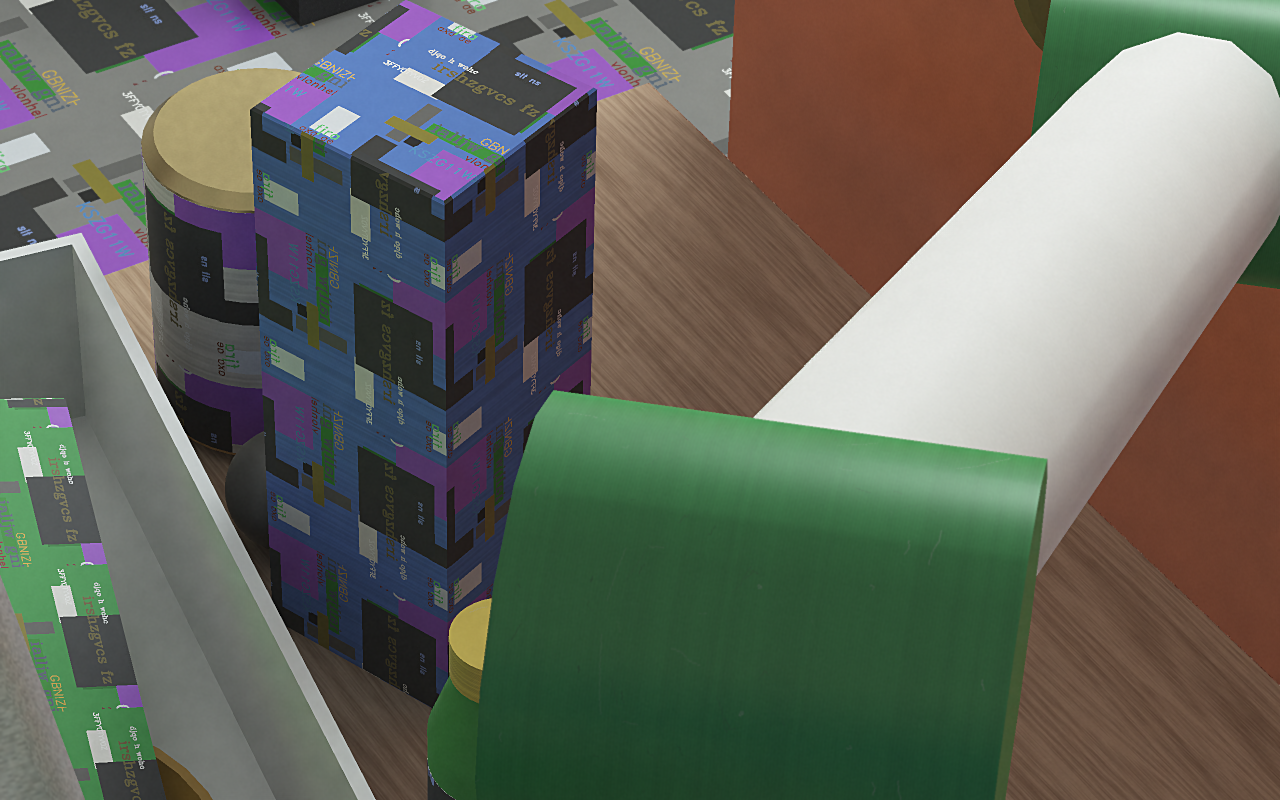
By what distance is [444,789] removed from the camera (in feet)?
3.844

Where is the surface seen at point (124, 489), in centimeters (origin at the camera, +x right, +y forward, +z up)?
(-16.6, 136.1, -2.9)

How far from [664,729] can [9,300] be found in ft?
2.761

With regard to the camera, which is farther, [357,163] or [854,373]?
[357,163]

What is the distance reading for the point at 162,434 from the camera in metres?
1.286

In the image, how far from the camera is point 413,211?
1173 mm

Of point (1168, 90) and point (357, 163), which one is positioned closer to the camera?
point (1168, 90)

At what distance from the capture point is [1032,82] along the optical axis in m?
1.404

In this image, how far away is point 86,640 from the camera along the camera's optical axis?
1.229m

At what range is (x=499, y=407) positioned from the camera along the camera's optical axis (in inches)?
48.68

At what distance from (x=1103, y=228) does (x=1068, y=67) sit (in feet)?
0.466

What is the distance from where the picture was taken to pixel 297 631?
1318 mm

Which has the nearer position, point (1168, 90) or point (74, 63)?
point (1168, 90)

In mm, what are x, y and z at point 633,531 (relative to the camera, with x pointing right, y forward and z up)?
(-1, 539, -17)

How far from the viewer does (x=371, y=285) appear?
1202 millimetres

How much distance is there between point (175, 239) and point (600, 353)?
169 mm

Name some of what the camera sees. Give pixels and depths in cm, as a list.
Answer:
- box [412,323]: 119.9 cm

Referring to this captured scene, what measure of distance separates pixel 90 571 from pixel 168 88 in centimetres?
183.9
